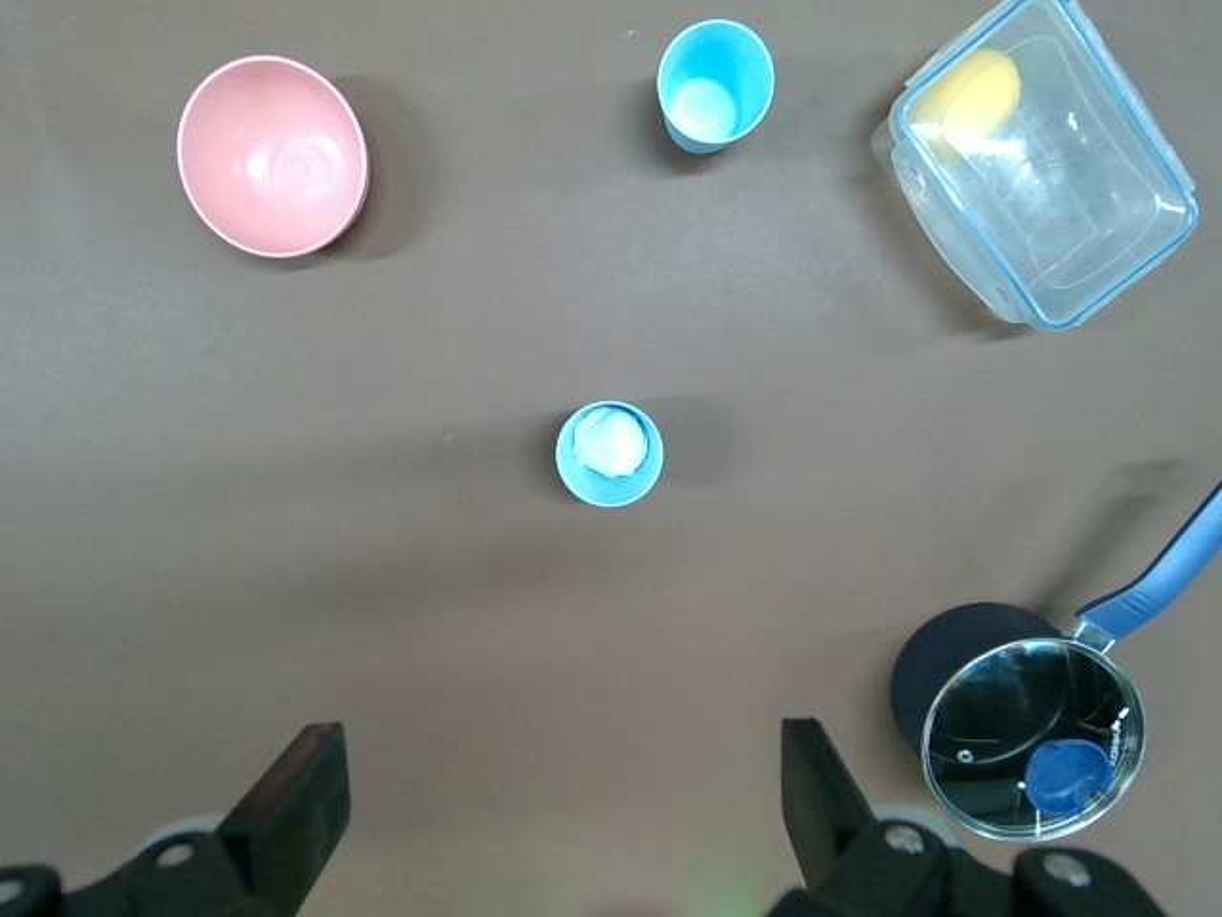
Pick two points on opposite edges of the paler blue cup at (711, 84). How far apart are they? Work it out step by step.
Actual size ≈ 8.4 cm
Edges: (662, 109), (770, 55)
Apparent size = √((770 − 662)² + (109 − 55)²) = 121 px
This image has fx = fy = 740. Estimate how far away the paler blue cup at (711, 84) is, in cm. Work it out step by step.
Distance = focal length × actual size ÷ apparent size = 740 × 8.4 ÷ 121 = 51.4 cm
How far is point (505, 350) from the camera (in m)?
0.593
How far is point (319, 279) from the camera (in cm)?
58.3
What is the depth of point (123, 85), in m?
0.557
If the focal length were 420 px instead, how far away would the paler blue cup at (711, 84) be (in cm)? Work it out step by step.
Distance = focal length × actual size ÷ apparent size = 420 × 8.4 ÷ 121 = 29.2 cm
